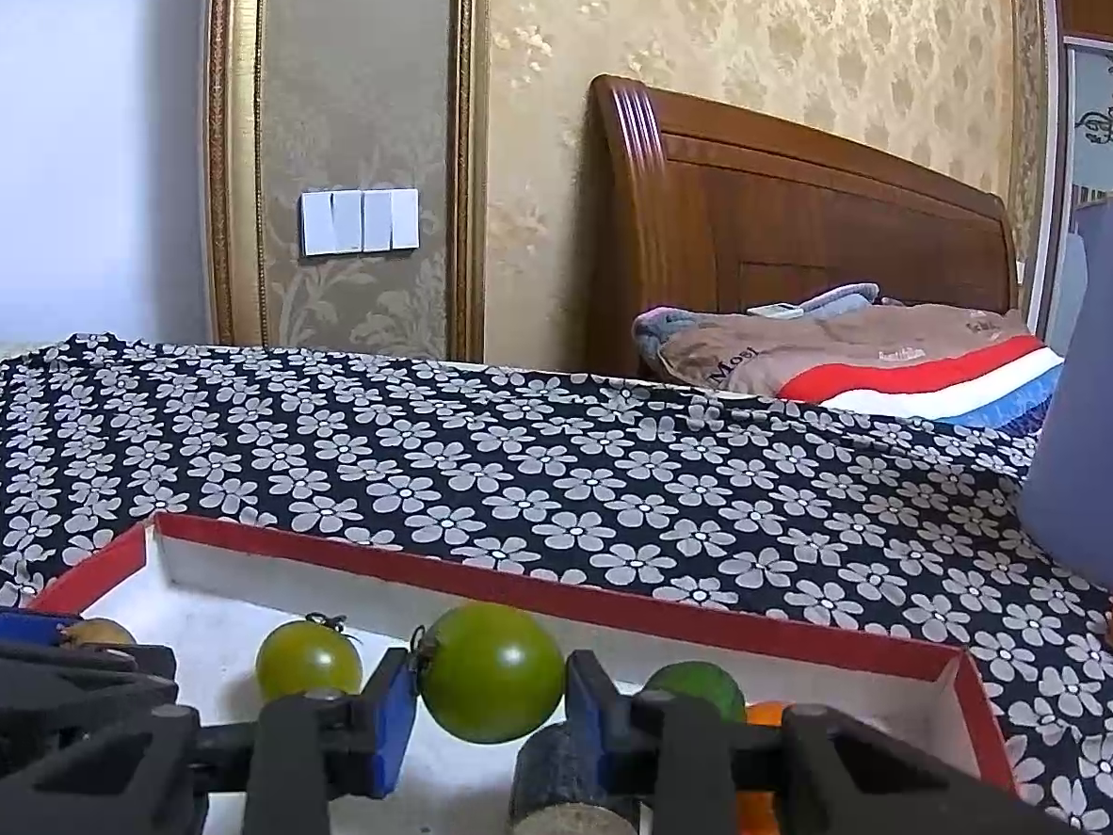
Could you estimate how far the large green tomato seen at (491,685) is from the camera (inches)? 5.2 inches, roughly.
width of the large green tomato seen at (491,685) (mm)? It measures about 30 millimetres.
